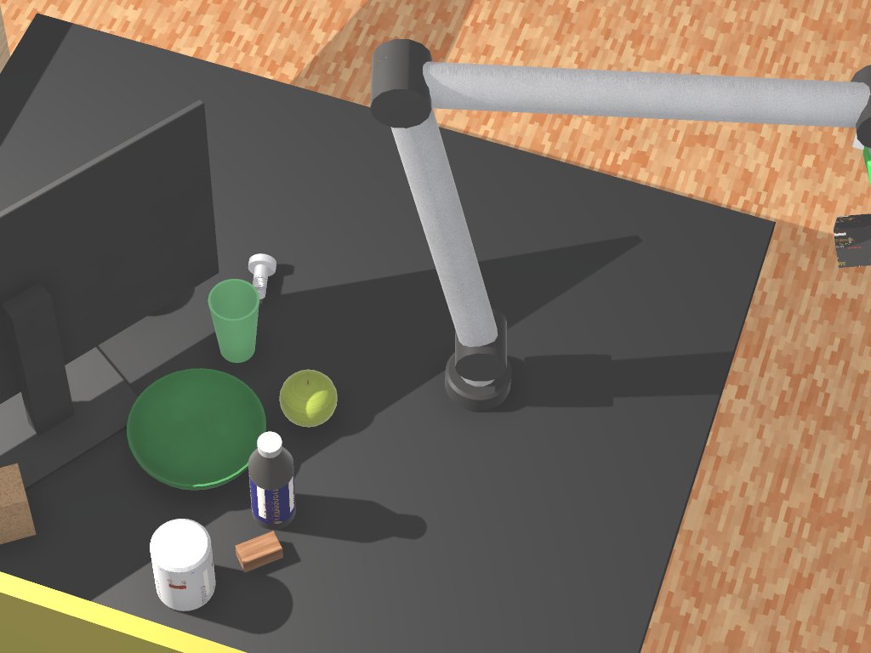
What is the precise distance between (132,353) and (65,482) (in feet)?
0.699

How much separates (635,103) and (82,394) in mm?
894

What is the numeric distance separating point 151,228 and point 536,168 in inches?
25.49

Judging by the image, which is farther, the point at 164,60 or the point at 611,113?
the point at 164,60

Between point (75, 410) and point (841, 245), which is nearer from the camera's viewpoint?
point (841, 245)

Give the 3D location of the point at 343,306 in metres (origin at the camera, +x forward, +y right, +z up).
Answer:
(2.961, -0.126, 0.027)

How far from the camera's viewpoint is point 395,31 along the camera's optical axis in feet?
14.668

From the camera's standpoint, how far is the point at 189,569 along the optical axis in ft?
8.550

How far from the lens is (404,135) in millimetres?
2428

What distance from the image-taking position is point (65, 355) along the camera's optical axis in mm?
2779

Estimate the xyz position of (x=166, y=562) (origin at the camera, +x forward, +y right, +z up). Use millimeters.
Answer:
(2607, -324, -284)

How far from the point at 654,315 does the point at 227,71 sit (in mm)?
739

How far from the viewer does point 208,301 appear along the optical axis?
9.250 ft

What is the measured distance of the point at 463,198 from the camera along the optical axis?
10.080ft

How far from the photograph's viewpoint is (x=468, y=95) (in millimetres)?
2376

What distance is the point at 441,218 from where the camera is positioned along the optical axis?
2553 mm

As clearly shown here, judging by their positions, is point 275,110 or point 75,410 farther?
point 275,110
